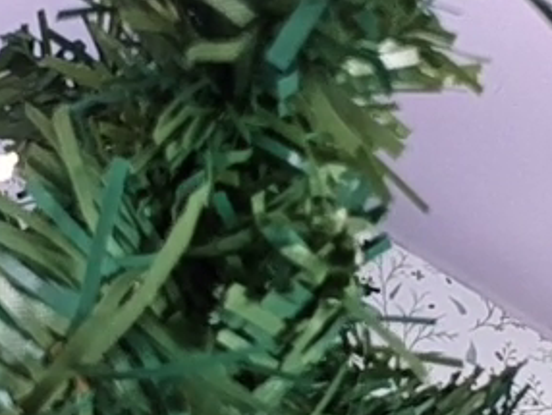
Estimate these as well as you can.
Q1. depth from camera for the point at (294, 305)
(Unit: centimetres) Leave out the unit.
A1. 7

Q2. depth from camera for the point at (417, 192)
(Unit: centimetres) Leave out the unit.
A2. 71

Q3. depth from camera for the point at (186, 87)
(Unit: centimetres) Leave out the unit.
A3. 7

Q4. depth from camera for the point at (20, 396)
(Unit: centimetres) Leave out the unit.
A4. 6

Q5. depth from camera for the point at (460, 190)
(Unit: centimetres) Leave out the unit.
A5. 69

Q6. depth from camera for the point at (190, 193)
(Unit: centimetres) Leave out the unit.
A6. 7

